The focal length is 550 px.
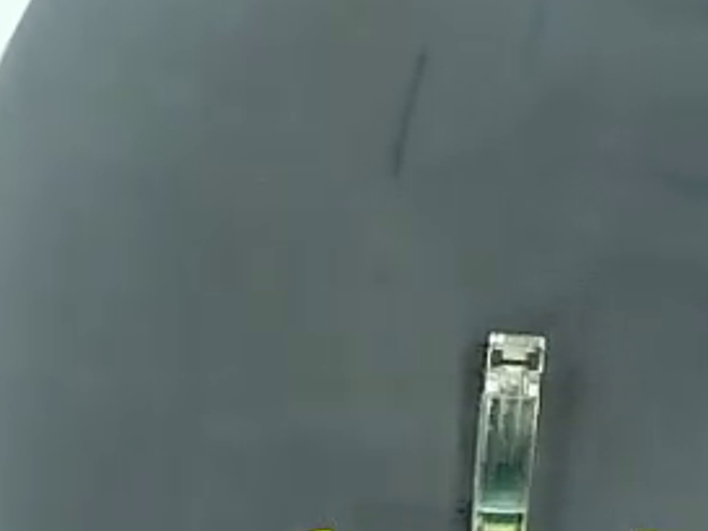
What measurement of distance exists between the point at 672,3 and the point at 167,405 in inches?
8.22

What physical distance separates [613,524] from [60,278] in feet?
0.62

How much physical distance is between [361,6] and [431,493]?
15.1cm

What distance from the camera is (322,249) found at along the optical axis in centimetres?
15.3

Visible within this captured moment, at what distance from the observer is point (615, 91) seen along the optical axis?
0.484 ft

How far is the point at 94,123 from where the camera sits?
17.7cm

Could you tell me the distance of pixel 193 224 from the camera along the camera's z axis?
16.2 centimetres

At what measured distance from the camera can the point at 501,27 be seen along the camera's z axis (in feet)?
0.52

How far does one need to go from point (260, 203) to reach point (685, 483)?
14.7 centimetres

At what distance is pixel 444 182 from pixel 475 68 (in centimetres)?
3.9

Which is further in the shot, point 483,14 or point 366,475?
point 483,14

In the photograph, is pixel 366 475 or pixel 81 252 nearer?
pixel 366 475

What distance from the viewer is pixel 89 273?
0.17 metres

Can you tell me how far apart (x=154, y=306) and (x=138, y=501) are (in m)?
0.06

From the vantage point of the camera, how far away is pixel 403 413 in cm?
14.1

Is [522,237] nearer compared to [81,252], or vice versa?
[522,237]

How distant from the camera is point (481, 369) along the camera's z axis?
0.14m

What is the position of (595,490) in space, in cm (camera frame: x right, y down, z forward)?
(6.3, 6.1, 12.8)

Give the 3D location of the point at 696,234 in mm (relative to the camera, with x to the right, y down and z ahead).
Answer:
(97, -12, 136)

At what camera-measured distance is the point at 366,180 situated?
155mm

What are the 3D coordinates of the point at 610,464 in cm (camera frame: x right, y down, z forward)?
(6.8, 5.4, 12.8)
